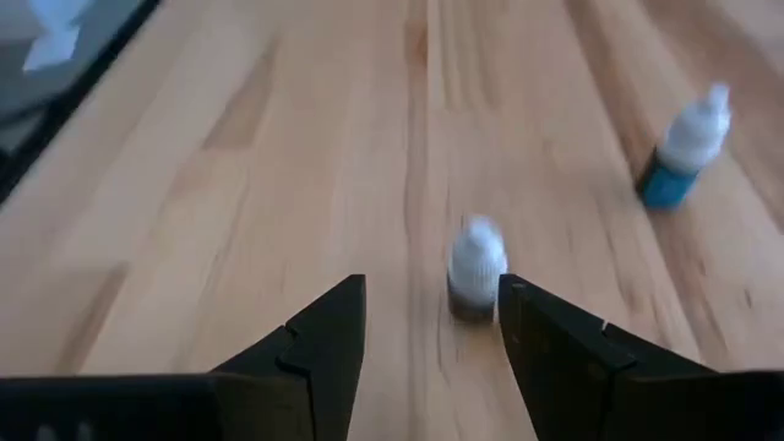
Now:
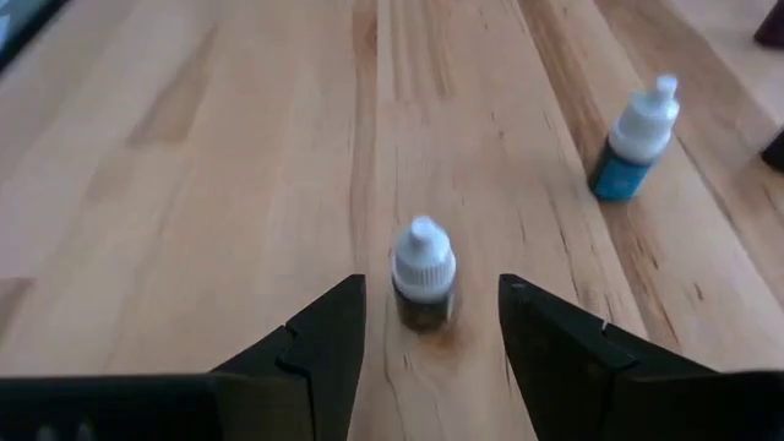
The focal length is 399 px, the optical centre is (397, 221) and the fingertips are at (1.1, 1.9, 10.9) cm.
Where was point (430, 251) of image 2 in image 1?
[483, 251]
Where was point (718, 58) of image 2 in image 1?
[775, 67]
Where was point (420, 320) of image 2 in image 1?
[472, 315]
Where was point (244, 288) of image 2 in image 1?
[309, 281]
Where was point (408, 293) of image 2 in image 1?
[463, 289]
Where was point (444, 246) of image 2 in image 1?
[496, 247]
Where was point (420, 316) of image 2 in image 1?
[472, 312]
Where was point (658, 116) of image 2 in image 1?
[708, 127]
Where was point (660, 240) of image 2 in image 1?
[708, 246]
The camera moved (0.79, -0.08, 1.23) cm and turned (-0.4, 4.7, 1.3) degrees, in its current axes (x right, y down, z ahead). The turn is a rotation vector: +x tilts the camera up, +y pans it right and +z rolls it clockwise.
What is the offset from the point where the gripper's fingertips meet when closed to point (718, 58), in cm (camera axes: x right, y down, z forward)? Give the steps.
Same point in image 1: (775, 67)
Lens distortion: small
Corrected for the turn = (775, 67) rotated by (0.4, -4.7, -1.3) degrees = (715, 67)
Parallax in y = 67 - 58 = 9 px, too small to triangulate
Depth ~ 20.2 cm
Right of the camera ~ 16.5 cm
Down from the camera ~ -8.4 cm
From the fingertips = (right, down, depth) - fingertips = (16.5, -8.4, 20.2) - (1.1, 1.9, 10.9) = (15.4, -10.3, 9.3) cm
Between the fingers? no
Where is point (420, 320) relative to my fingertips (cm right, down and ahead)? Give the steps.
Same point in image 1: (472, 315)
Lens distortion: small
Corrected for the turn = (472, 315) rotated by (0.4, -4.7, -1.3) degrees = (441, 310)
Parallax in x = 441 - 420 = 21 px
Pixels from centre = 441 - 397 = 44 px
Depth = (focal length * move right - pixels from centre * move ahead) / parallax = (399 * 0.79 - 44 * 1.23) / 21 = (315.21 - 54.12) / 21 = 261.09 / 21 = 12.4 cm
Right of the camera = (x - centre x) * depth / focal length = (420 - 397) * 12.4 / 399 = 0.7 cm
Down from the camera = (y - centre y) * depth / focal length = (320 - 221) * 12.4 / 399 = 3.1 cm
From the fingertips = (right, down, depth) - fingertips = (0.7, 3.1, 12.4) - (1.1, 1.9, 10.9) = (-0.4, 1.2, 1.5) cm
Between the fingers? maybe
